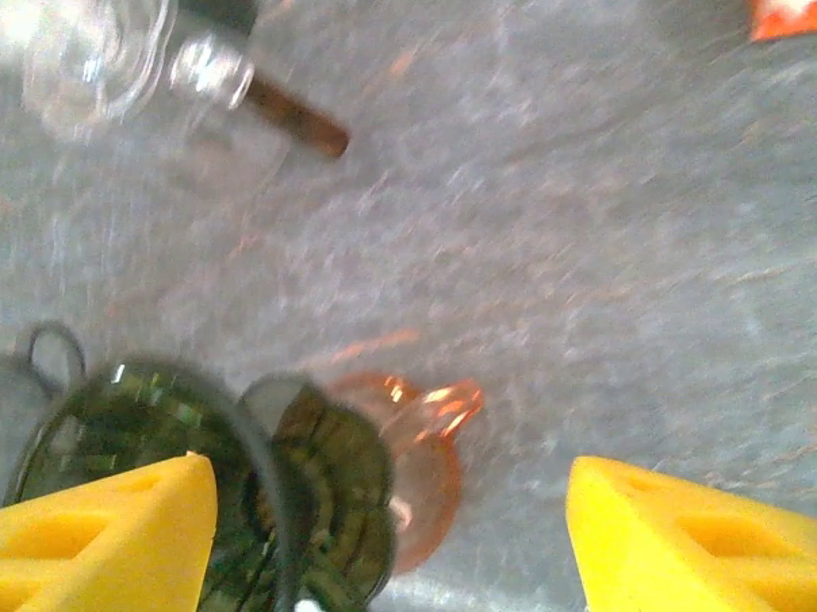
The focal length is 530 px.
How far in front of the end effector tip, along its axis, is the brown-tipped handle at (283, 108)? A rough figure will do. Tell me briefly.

Roughly 0.21 m.

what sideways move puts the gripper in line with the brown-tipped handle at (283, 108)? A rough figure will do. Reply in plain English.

0.05 m to the left to line up with the brown-tipped handle at (283, 108).

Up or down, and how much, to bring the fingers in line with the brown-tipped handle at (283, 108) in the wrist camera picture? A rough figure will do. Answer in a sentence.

It's 0.04 m up.

